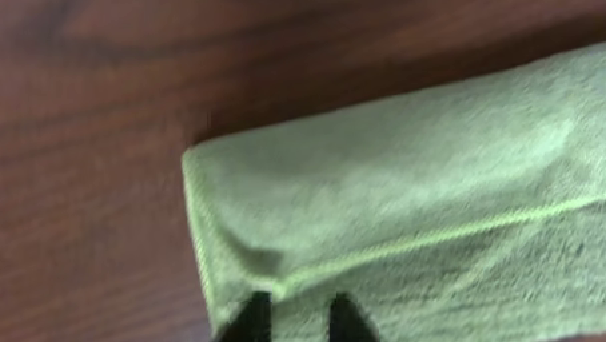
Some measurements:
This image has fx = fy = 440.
> Find the depth of point (147, 166).
About 7.6 in.
> How far off is the cloth @ (467, 211) from whoever took this picture?
About 7.2 in.
> how far between the cloth @ (467, 211) and point (142, 107)
About 5.9 in.
> In the actual world, point (439, 331) is how far from point (60, 221)?
About 6.8 in.
> From where this photo was taken, how far away is point (487, 314)?
About 7.3 in.
> distance camera point (439, 331)
About 7.3 in.
